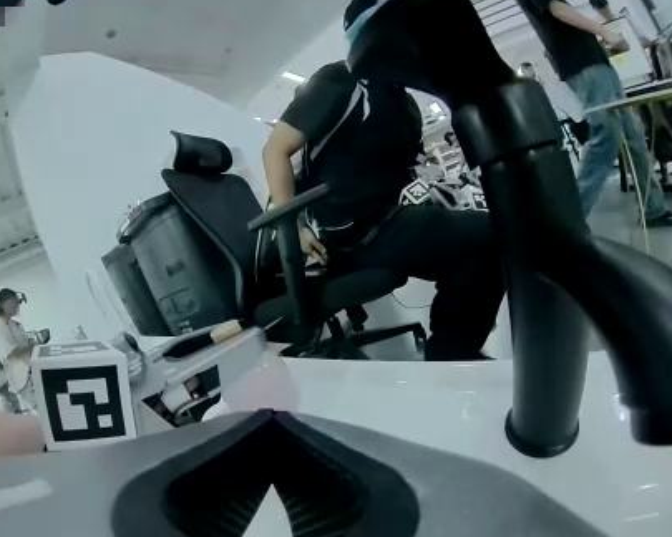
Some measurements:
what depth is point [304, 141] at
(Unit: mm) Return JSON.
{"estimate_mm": 671}
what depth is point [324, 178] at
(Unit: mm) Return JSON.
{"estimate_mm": 720}
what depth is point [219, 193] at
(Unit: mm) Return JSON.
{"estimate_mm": 899}
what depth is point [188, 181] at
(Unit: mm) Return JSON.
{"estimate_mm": 764}
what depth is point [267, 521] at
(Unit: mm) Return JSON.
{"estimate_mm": 122}
